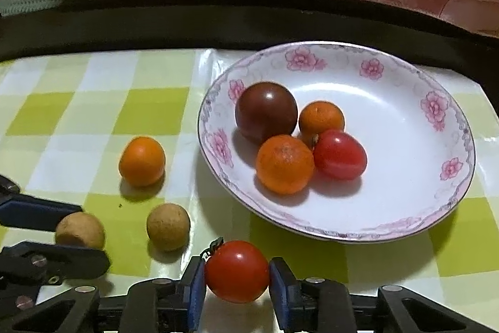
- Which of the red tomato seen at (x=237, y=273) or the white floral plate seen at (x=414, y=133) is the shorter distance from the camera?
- the red tomato
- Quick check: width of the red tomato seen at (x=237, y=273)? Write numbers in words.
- twenty-five millimetres
